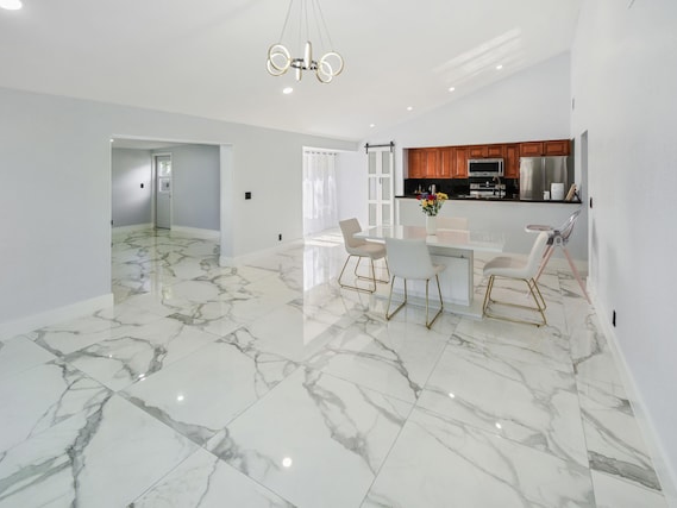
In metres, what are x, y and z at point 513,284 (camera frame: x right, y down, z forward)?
(2.28, 0.40, 4.77)

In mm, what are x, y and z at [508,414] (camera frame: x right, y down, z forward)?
(1013, 955, 2181)

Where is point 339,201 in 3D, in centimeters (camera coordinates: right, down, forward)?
(3, -141, 986)

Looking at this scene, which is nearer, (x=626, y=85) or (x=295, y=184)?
(x=626, y=85)

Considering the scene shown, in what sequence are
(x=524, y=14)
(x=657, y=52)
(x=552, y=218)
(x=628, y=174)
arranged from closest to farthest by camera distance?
(x=657, y=52)
(x=628, y=174)
(x=524, y=14)
(x=552, y=218)

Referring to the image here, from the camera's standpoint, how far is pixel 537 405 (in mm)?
2268

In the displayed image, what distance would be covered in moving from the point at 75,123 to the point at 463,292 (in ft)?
14.0

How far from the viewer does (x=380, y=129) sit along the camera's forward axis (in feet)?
27.6

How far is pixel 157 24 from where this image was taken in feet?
9.49

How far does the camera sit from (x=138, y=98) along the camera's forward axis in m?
3.97

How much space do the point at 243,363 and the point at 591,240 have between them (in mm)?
4142

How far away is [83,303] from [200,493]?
303cm

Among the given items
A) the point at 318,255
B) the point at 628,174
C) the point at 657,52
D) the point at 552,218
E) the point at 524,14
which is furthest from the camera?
the point at 318,255

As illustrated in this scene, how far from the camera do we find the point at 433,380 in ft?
8.44

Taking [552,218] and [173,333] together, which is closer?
[173,333]

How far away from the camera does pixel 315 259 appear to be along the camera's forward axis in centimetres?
633

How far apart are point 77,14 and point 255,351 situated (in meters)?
2.74

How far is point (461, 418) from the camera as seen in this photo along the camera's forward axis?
2.16 meters

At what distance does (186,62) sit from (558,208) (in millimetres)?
5270

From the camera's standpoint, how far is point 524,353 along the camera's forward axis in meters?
2.94

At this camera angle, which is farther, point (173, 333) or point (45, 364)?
point (173, 333)

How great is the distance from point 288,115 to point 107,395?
475 centimetres

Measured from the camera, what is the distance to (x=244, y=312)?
3913 mm
